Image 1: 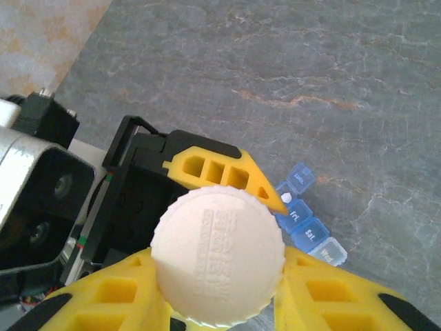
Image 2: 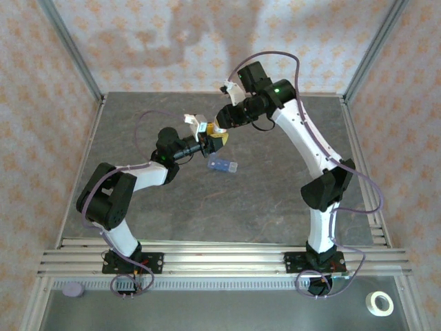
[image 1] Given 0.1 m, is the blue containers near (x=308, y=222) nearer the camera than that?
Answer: No.
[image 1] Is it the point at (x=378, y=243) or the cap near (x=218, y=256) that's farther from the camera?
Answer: The point at (x=378, y=243).
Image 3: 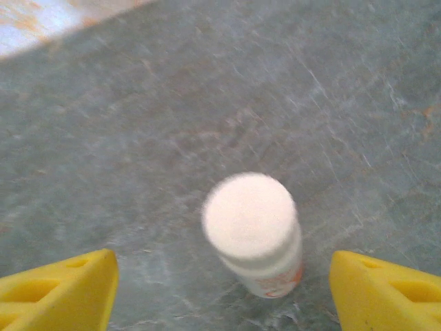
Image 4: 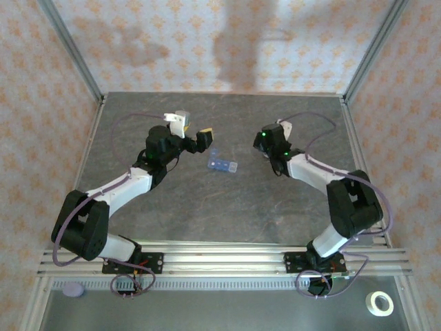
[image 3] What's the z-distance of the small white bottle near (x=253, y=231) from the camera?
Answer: 0.112 m.
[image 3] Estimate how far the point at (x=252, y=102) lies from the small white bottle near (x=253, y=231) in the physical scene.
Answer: 0.154 m.
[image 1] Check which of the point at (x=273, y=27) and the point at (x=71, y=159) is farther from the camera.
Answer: The point at (x=273, y=27).
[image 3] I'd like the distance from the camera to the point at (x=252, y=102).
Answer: 0.241 m.
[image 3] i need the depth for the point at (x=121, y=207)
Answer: 0.233 m.
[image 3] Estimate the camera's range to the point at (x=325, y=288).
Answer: 0.171 m.
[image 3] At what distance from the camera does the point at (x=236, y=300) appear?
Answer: 0.182 m.
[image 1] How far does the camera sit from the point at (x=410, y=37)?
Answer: 0.326 m.
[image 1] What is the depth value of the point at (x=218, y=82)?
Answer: 0.423 m.
